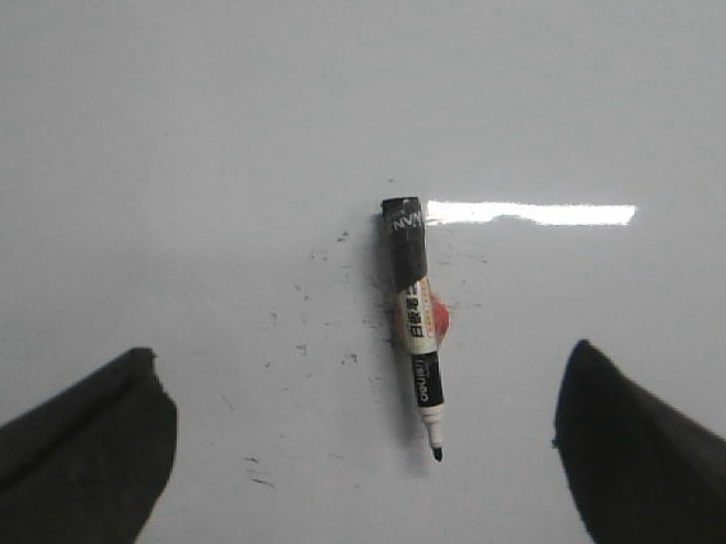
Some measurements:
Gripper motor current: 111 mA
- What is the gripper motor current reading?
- The gripper motor current is 111 mA.
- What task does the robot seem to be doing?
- Possibly reaching to pick up a marker
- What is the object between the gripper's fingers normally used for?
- It is a marker, normally used for writing or drawing on a whiteboard.
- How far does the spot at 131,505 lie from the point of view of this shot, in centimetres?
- About 9.5 cm.
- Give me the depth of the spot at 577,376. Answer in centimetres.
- About 10.4 cm.
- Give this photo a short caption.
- Uncapped marker on a smudged pale surface
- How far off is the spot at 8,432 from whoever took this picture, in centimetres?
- About 7.8 cm.
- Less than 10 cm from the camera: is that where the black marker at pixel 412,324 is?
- No.
